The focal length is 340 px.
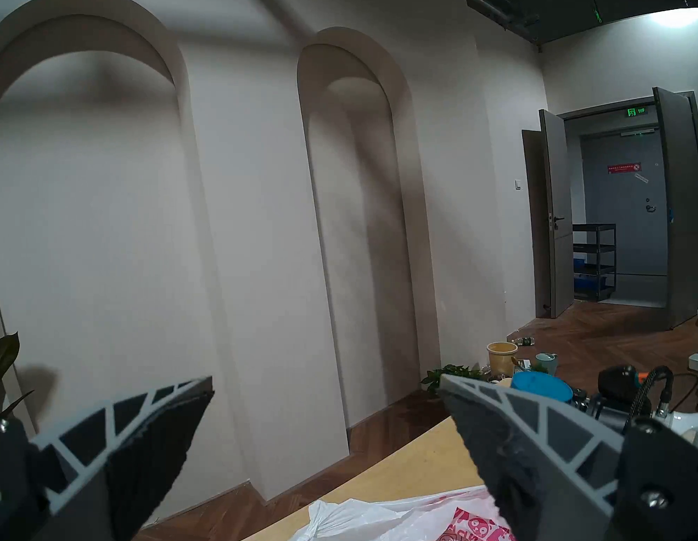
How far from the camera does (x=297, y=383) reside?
5.043 ft

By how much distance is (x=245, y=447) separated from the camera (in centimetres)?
148.0

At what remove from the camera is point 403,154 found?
2138 millimetres

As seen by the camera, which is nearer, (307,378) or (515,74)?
(307,378)

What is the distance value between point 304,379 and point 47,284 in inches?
44.33

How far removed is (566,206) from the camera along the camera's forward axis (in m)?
3.684

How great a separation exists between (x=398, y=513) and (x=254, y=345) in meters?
1.109

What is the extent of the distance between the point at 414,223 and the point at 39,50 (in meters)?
2.065

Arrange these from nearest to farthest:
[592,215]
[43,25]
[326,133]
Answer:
[43,25] → [326,133] → [592,215]

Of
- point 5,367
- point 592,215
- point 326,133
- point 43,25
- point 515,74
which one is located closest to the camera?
point 5,367

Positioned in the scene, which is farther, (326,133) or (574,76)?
(574,76)

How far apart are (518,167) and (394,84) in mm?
1957

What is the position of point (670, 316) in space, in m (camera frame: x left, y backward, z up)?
(-3.021, -2.759, -0.398)

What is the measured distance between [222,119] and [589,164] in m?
5.971

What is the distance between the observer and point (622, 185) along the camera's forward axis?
4818mm

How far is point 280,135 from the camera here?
1.472 m

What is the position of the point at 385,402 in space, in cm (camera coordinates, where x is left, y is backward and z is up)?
(-24.8, -216.5, -85.6)

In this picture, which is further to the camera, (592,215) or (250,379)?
(592,215)

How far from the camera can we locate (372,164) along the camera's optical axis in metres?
2.071

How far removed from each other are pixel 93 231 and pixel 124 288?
0.250 meters

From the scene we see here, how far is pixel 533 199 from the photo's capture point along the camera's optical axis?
3.591 meters

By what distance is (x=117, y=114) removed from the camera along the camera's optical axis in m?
1.226

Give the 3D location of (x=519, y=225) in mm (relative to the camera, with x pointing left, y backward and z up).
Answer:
(-1722, -3385, 459)
